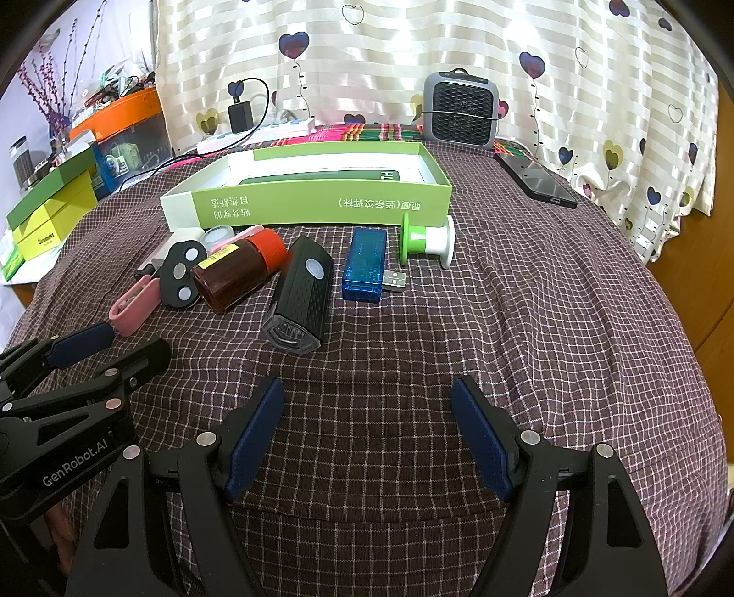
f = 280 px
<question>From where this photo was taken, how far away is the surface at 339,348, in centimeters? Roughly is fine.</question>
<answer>13 centimeters.</answer>
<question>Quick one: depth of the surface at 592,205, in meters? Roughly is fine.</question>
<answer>0.26 meters.</answer>
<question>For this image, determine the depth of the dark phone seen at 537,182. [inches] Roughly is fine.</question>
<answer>11 inches.</answer>
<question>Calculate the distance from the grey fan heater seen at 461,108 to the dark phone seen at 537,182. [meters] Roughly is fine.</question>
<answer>0.16 meters.</answer>
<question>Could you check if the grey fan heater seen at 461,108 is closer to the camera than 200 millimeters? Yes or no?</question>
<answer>No.</answer>
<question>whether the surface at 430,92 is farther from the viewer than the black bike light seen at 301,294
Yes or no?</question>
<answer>Yes.</answer>
